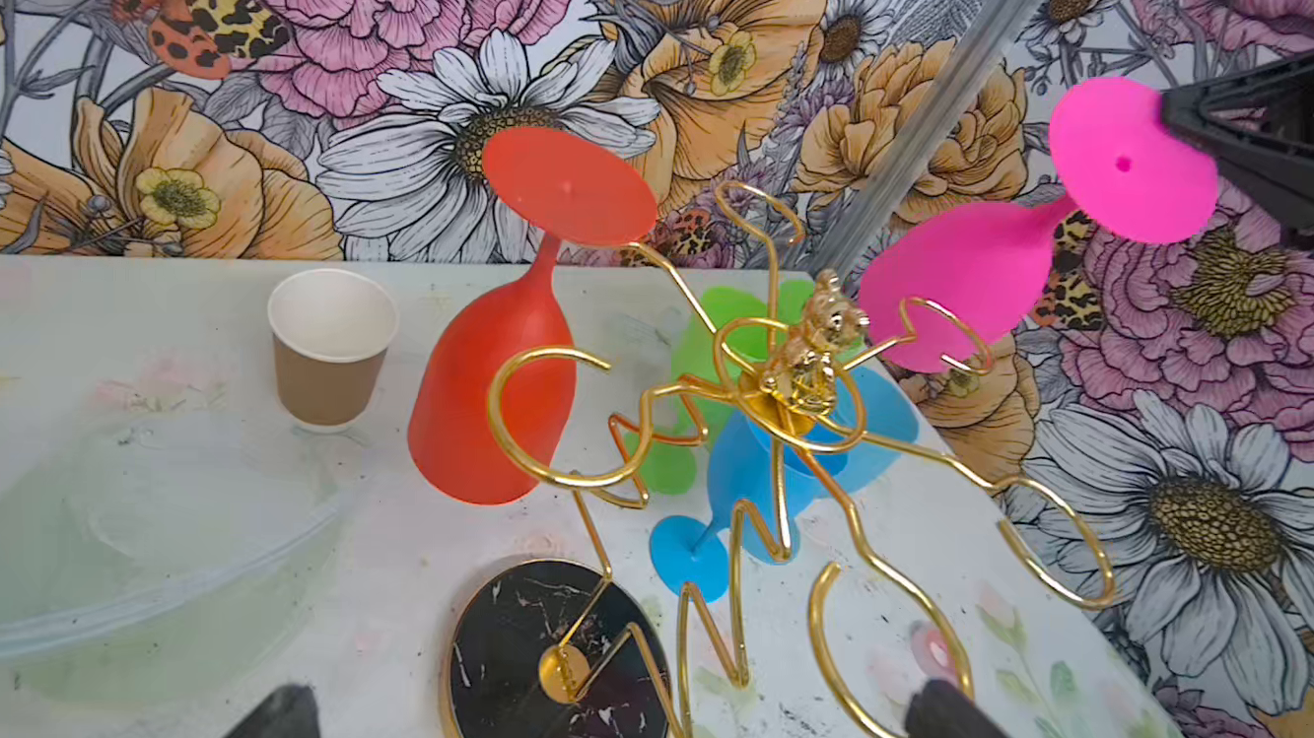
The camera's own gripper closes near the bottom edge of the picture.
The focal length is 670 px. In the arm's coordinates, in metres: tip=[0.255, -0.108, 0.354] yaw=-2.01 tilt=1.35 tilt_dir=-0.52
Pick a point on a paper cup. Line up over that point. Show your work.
Paper cup: at (327, 345)
Going straight down, the gripper lands: below the image
Error right in the image ≈ -0.115 m
Error up in the image ≈ 0.326 m
Image right, in the arm's axes = (cos(yaw), sin(yaw)) = (cos(-2.01), sin(-2.01)) = (-0.425, -0.905)
Image up, in the arm's axes = (-sin(yaw), cos(yaw)) = (0.905, -0.425)
Move = error right × image right + error up × image up = -0.115 × (-0.425, -0.905) + 0.326 × (0.905, -0.425) = (0.344, -0.034) m
Goal = tip + move = (0.255, -0.108) + (0.344, -0.034) = (0.599, -0.142) m
Distance to move = √(0.344² + (-0.034)²) = 0.346 m
Lined up before moving (within 0.02 m)? 0.346 ≥ 0.02, so no
